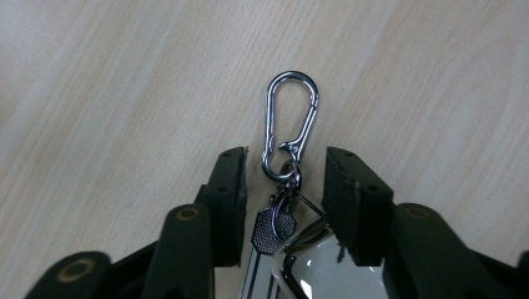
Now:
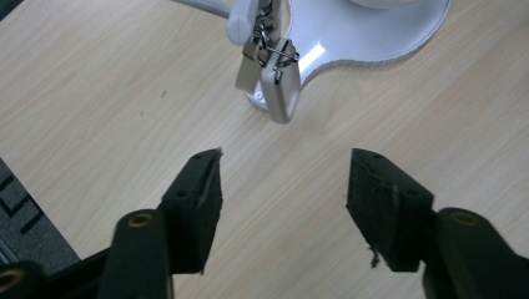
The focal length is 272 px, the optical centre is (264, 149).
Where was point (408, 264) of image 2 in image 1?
on the gripper
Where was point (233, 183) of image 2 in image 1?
out of view
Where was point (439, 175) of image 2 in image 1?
[279, 122]
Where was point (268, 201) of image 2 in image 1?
out of view
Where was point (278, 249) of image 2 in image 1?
out of view
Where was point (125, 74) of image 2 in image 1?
out of view
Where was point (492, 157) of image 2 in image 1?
[381, 41]
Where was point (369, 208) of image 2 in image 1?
on the gripper
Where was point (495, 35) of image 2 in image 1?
out of view
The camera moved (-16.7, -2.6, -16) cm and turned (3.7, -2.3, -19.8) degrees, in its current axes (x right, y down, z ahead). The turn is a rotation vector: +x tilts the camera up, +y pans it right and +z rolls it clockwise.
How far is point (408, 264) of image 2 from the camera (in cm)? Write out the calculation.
In image 1: it moves with the camera, so can't triangulate
Depth ≈ 7.4 cm
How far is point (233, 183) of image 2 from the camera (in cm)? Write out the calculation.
In image 1: out of view, so can't triangulate
Depth ≈ 28.9 cm
